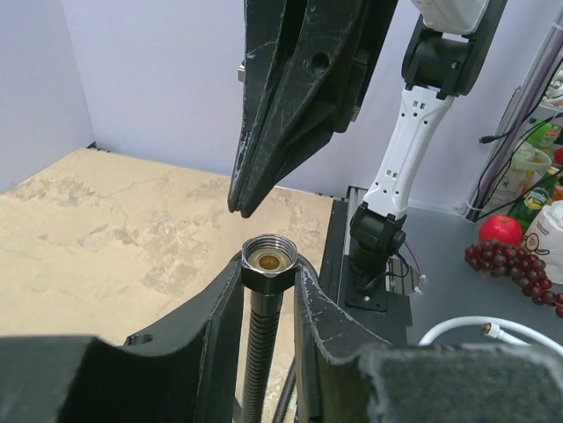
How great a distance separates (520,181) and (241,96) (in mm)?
688

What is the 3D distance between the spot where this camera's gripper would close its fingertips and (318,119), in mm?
86

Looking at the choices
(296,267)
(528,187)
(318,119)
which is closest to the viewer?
(296,267)

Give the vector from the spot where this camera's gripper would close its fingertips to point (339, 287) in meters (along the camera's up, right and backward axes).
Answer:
(-0.107, 0.102, -0.469)

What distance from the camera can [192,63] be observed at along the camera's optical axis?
803 millimetres

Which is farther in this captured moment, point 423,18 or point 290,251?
point 423,18

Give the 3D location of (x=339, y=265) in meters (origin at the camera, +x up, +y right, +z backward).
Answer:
(-0.100, 0.103, -0.667)

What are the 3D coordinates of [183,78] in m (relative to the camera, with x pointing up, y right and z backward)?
(0.328, -0.251, -0.827)

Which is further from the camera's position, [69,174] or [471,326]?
[69,174]

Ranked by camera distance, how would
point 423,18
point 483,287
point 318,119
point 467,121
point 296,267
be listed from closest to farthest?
point 296,267
point 318,119
point 423,18
point 483,287
point 467,121

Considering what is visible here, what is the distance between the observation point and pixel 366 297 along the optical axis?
0.591 m

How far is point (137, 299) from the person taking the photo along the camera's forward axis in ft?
1.812

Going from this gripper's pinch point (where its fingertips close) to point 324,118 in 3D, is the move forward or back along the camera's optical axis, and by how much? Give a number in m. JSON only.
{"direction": "forward", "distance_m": 0.037}

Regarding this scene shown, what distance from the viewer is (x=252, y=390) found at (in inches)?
6.73

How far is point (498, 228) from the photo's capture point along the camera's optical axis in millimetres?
698

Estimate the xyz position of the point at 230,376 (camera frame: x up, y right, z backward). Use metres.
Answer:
(-0.051, -0.018, -0.107)

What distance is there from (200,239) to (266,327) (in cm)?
56.2

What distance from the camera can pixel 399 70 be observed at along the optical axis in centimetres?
71.6

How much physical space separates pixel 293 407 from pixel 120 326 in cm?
27.9

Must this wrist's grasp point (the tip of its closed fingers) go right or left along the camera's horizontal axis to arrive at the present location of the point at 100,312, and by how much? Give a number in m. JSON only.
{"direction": "left", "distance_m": 0.280}

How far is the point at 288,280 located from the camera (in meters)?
0.134

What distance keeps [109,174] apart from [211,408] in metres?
0.879

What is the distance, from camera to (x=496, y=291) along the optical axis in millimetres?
638

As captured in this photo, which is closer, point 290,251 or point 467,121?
point 290,251

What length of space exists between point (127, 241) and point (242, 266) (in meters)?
0.598

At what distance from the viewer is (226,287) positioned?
0.359 ft

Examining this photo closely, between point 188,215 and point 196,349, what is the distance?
0.703 m
